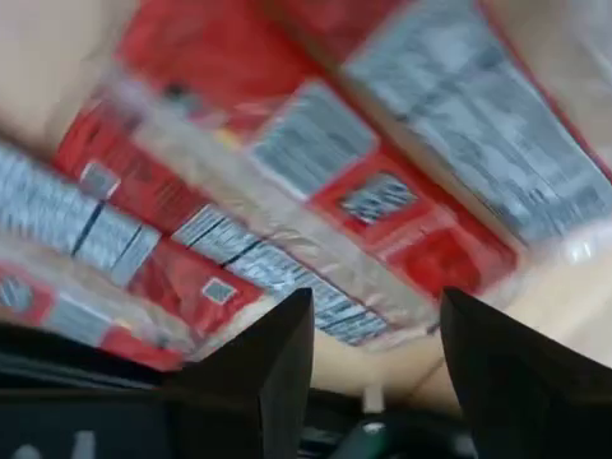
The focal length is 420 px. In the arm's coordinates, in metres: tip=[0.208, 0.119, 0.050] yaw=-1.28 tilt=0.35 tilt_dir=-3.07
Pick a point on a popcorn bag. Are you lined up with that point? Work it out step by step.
Popcorn bag: at (290, 209)
Where the gripper would land: (383, 190)
Offset right in the image ≈ -0.035 m
Offset up in the image ≈ -0.012 m
Image right, in the arm's axes = (cos(yaw), sin(yaw)) = (cos(-1.28), sin(-1.28)) = (0.287, -0.958)
Image up, in the arm's axes = (-sin(yaw), cos(yaw)) = (0.958, 0.287)
Move = offset right × image right + offset up × image up = -0.035 × (0.287, -0.958) + (-0.012) × (0.958, 0.287) = (-0.022, 0.030) m
New position = tip + move = (0.208, 0.119) + (-0.022, 0.030) = (0.186, 0.149) m
Length of the move = √((-0.022)² + 0.030²) = 0.037 m
Lined up (within 0.02 m)? 0.037 ≥ 0.02, so no
